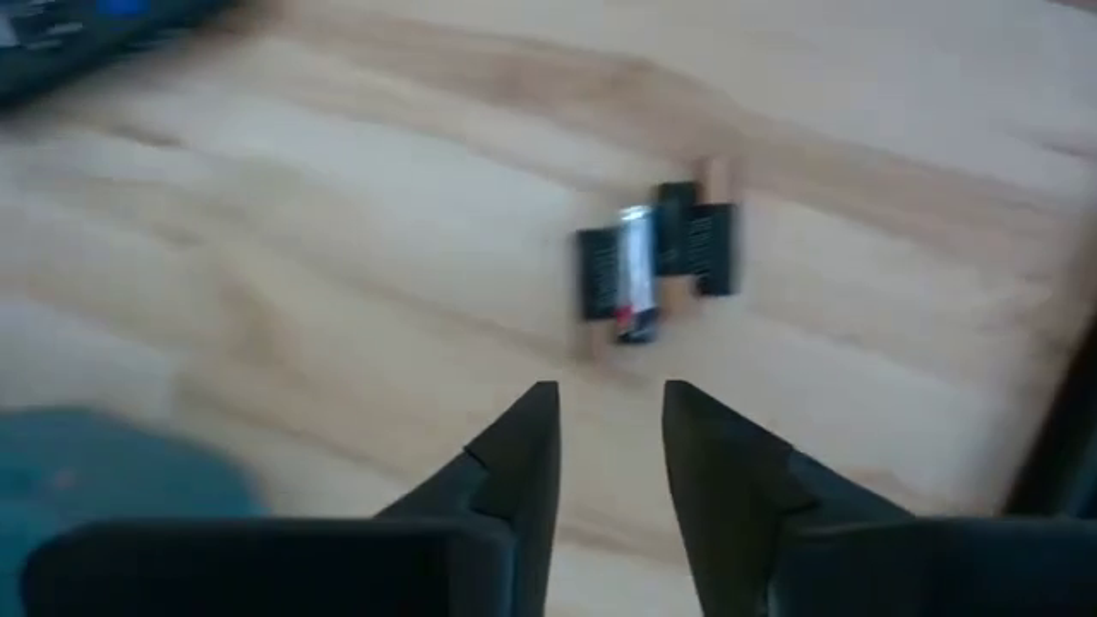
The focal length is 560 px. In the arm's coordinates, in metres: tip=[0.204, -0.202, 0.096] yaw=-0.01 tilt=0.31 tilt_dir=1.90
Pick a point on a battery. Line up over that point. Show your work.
Battery: pixel (638, 309)
Going straight down, the gripper lands at: (615, 348)
Gap right in the image: about 0.009 m
Gap up in the image: about 0.015 m
Image right, in the arm's axes = (cos(yaw), sin(yaw)) = (cos(-0.01), sin(-0.01)) = (1.000, -0.010)
Image up, in the arm's axes = (-sin(yaw), cos(yaw)) = (0.010, 1.000)
Move = gap right * image right + gap up * image up = 0.009 * (1.000, -0.010) + 0.015 * (0.010, 1.000) = (0.009, 0.015) m
Target = tip + move = (0.204, -0.202) + (0.009, 0.015) = (0.213, -0.187) m
Distance to move = sqrt(0.009^2 + 0.015^2) = 0.017 m
Lined up before the move (within 0.02 m)? 0.017 < 0.02, so yes
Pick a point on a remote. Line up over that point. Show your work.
Remote: pixel (62, 35)
Going straight down, the gripper lands at: (615, 348)
Gap right in the image: about -0.198 m
Gap up in the image: about 0.113 m
Image right, in the arm's axes = (cos(yaw), sin(yaw)) = (cos(-0.01), sin(-0.01)) = (1.000, -0.010)
Image up, in the arm's axes = (-sin(yaw), cos(yaw)) = (0.010, 1.000)
Move = gap right * image right + gap up * image up = -0.198 * (1.000, -0.010) + 0.113 * (0.010, 1.000) = (-0.197, 0.115) m
Target = tip + move = (0.204, -0.202) + (-0.197, 0.115) = (0.007, -0.087) m
Distance to move = sqrt((-0.197)^2 + 0.115^2) = 0.228 m
Lined up before the move (within 0.02 m)? 0.228 >= 0.02, so no
